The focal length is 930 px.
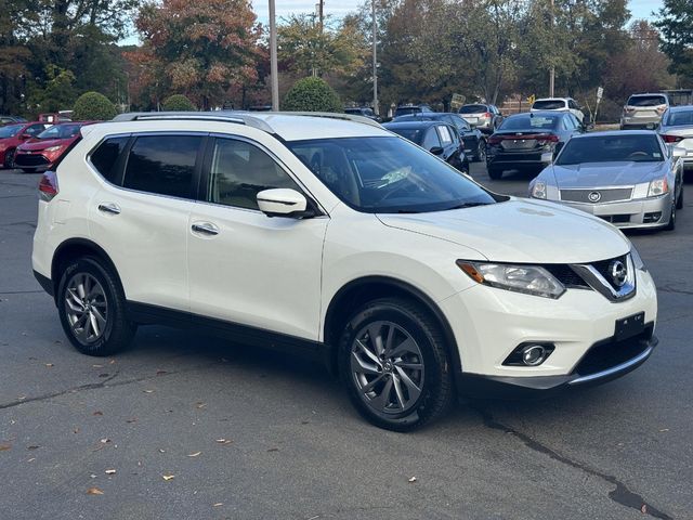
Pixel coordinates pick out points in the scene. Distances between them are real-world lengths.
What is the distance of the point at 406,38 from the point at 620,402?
186 ft

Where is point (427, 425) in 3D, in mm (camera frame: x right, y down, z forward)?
(458, 939, 5305)

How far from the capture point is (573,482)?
4.64m

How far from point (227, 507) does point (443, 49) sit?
45058 mm

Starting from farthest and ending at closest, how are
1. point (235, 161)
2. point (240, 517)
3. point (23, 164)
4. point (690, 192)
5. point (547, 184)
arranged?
point (23, 164) → point (690, 192) → point (547, 184) → point (235, 161) → point (240, 517)

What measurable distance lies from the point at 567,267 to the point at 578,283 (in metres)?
0.11

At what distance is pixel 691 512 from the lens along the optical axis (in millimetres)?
4277

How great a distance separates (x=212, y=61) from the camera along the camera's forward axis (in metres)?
46.4

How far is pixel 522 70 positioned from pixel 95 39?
80.8 ft

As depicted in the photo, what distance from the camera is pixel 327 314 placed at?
5586 millimetres

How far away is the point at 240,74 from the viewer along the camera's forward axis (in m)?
47.2

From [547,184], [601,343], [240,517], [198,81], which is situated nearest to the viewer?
[240,517]

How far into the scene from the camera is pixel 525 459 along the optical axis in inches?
195

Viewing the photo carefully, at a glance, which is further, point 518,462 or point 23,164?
point 23,164

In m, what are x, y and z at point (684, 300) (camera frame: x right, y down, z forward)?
(3.16, 0.38, 8.73)

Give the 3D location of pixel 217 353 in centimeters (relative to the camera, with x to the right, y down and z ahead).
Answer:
(-101, 73, 728)

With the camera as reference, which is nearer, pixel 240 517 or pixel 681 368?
pixel 240 517

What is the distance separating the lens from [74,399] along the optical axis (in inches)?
243

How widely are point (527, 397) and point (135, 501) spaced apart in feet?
6.90

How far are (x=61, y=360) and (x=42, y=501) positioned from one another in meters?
2.73

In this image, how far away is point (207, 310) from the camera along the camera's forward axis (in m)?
6.26

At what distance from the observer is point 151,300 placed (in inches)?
262

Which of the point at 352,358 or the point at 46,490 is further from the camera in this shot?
the point at 352,358
